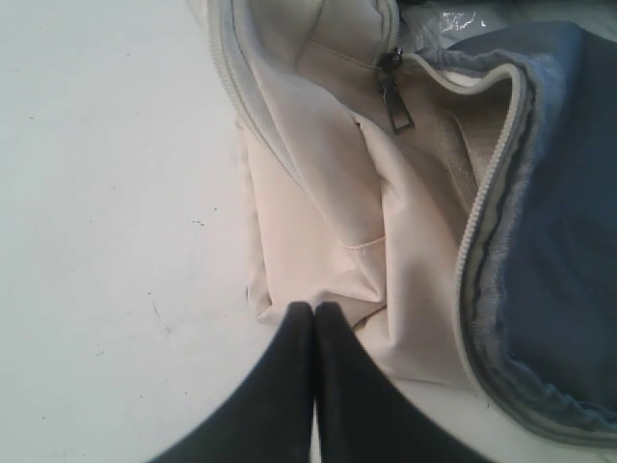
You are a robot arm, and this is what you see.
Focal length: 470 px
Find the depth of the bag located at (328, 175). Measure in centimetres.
Roughly 18.6 centimetres.
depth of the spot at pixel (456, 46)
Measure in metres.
Around 0.232 metres.
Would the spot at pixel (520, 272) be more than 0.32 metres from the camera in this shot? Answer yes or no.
No
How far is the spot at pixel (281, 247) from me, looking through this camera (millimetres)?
302 millimetres, roughly.
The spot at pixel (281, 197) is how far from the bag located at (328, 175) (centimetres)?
approx 14.0 centimetres
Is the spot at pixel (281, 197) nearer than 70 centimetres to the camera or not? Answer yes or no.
Yes
